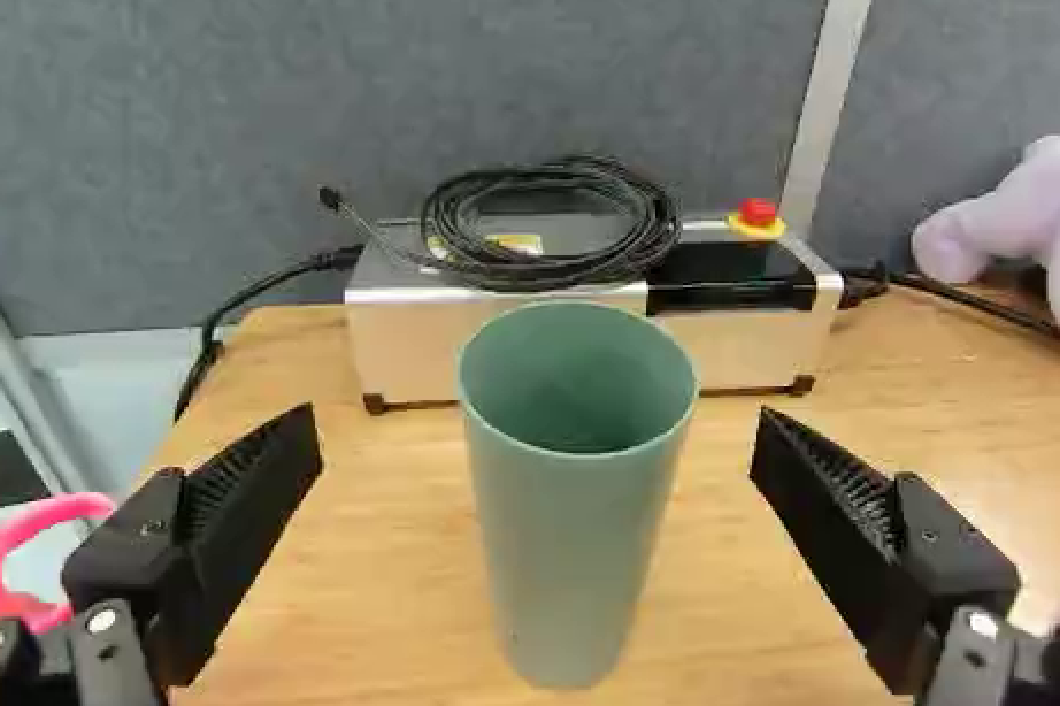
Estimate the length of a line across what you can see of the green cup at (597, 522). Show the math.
True size ~ 16.0 cm
Edge pixels: (564, 301), (618, 656)
Size in the image = sqrt((618 - 564)**2 + (656 - 301)**2) = 359 px
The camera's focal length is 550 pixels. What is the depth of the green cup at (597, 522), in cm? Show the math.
Depth = focal length * true size / size in the image = 550 * 16.0 / 359 = 24.5 cm
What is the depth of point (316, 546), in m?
0.311
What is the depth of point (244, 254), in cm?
54.0
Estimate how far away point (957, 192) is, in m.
0.595
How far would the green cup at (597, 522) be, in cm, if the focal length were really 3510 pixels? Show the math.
Depth = focal length * true size / size in the image = 3510 * 16.0 / 359 = 156.4 cm
